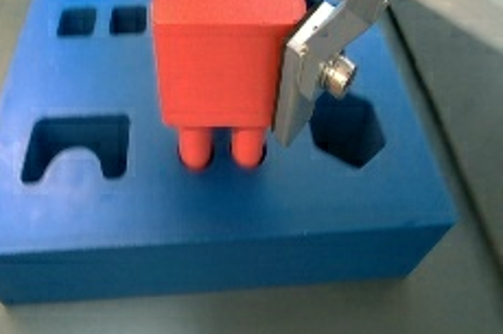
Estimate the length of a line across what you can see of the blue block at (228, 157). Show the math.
Actual size: about 23.3 cm
Edges: (6, 86), (445, 228)
Size in pixels = sqrt((445 - 6)^2 + (228 - 86)^2) = 461 px
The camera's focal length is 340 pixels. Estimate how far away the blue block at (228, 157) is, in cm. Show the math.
Distance from the camera = focal length * actual size / size in pixels = 340 * 23.3 / 461 = 17.2 cm
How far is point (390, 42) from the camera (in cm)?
29.9
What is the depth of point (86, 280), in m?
0.17
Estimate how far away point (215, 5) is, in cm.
11.3
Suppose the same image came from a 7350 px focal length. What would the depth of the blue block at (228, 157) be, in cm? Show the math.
Distance from the camera = focal length * actual size / size in pixels = 7350 * 23.3 / 461 = 371.5 cm
